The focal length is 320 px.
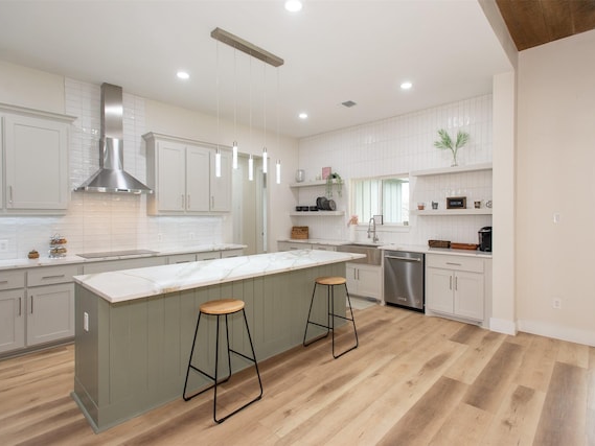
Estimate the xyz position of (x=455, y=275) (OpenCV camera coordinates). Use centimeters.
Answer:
(207, 68, 414)

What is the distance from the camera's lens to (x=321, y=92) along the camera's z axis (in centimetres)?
433

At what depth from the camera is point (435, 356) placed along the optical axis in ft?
10.3

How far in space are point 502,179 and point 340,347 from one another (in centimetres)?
269

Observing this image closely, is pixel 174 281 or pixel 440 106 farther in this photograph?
pixel 440 106

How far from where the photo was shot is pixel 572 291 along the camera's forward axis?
3.47 m

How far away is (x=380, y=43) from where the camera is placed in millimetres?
3071

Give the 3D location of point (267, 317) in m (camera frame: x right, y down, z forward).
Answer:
(-0.29, 0.91, 3.14)

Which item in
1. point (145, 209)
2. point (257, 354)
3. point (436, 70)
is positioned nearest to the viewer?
point (257, 354)

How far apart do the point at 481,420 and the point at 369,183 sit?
4250 mm

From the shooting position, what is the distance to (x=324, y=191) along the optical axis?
6414 millimetres

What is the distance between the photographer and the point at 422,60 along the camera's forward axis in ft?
11.1

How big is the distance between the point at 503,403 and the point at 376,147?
4196 millimetres

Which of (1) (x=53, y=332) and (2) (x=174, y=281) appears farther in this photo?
(1) (x=53, y=332)

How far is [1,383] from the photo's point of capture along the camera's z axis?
2.77 metres

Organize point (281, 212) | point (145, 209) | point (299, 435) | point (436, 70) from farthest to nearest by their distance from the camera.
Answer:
point (281, 212) > point (145, 209) > point (436, 70) > point (299, 435)

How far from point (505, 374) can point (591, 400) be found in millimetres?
570

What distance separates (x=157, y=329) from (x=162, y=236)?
2644mm

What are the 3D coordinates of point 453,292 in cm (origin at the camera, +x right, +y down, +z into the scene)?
(205, 92, 416)

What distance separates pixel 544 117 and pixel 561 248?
1.52m

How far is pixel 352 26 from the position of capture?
9.25 feet

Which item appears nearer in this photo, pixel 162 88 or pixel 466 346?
pixel 466 346

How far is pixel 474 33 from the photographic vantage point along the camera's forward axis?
2.89m
